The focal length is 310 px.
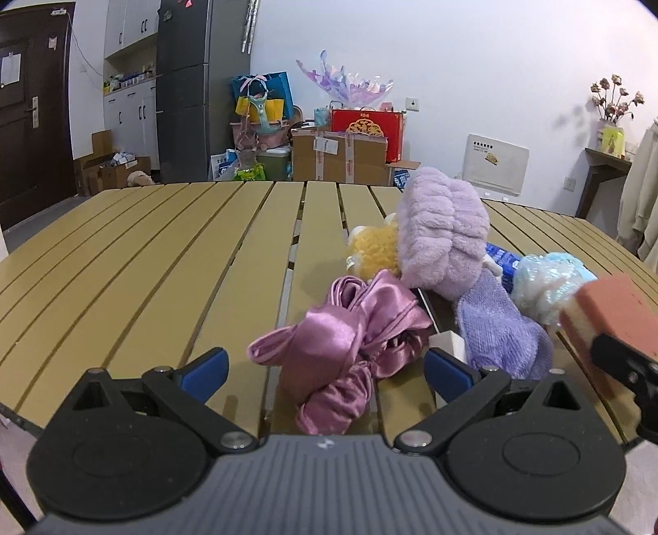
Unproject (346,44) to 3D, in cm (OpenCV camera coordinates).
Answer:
(12.0, -154.7, 163.8)

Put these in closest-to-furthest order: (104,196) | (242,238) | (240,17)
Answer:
(242,238) → (104,196) → (240,17)

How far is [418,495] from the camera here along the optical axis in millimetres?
42

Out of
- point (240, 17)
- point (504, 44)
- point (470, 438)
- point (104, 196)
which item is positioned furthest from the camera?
point (240, 17)

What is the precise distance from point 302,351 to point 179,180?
89.58 inches

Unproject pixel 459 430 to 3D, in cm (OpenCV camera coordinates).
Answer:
(3.1, 3.7, 6.2)

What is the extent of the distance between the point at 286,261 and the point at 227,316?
9.4 cm

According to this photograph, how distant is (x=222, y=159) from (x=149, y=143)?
107.4 centimetres

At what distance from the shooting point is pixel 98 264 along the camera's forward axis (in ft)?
0.896

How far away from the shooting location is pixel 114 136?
7.639 ft

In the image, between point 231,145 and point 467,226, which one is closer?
point 467,226

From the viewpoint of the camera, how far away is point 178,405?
7.0 cm

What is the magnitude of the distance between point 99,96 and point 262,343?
360.1cm

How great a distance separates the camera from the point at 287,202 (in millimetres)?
453

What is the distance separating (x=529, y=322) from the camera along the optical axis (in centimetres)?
16.0

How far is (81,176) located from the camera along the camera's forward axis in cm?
214.6

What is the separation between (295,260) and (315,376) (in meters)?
0.194

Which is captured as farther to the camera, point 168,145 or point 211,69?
point 168,145

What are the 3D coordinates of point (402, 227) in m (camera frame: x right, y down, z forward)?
(0.051, -0.033, 0.209)

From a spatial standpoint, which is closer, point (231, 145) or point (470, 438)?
point (470, 438)

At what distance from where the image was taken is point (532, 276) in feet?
0.662

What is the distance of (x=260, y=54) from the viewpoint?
1.837m

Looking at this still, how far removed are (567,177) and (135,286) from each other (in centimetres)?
226.6
